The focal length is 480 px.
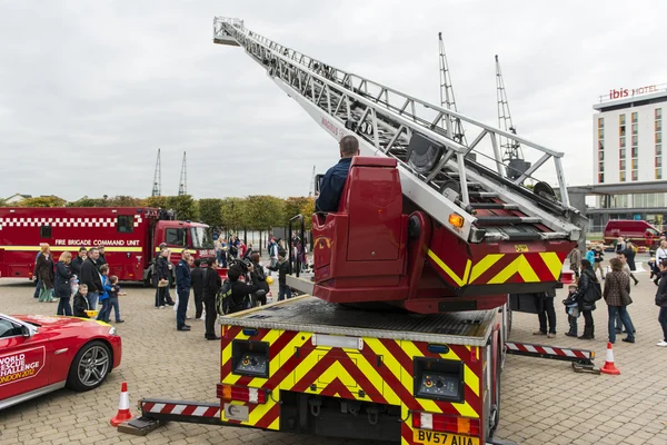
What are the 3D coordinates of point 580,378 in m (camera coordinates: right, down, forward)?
(3.82, 2.41, 7.35)

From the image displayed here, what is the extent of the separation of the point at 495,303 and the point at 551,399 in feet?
8.80

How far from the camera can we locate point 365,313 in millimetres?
5074

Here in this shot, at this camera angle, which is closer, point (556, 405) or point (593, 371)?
point (556, 405)

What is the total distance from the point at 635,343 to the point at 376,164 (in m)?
8.26

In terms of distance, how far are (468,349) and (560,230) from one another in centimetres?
137

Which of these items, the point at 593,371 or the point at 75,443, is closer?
the point at 75,443

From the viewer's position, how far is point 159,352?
8648 mm

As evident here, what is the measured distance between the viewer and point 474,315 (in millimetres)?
5008

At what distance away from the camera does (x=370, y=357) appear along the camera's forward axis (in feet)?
13.5

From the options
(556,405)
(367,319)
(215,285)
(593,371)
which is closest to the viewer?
(367,319)

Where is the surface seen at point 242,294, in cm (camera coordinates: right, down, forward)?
(-158, 125, 830)

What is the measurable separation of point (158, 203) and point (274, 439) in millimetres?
53008

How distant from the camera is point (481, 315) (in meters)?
5.04

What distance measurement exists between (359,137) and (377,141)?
32.5 inches

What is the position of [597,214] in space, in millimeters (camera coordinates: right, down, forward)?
(43463, -1373, 78312)

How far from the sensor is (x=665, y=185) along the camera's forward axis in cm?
5591

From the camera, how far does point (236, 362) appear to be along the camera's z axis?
4613 mm

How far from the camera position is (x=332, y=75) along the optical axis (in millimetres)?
12773

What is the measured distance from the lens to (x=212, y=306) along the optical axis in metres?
9.59

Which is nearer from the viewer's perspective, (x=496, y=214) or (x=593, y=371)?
(x=496, y=214)

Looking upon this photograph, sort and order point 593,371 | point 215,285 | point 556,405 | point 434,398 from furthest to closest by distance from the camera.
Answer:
point 215,285 → point 593,371 → point 556,405 → point 434,398

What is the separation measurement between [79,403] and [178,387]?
4.03ft
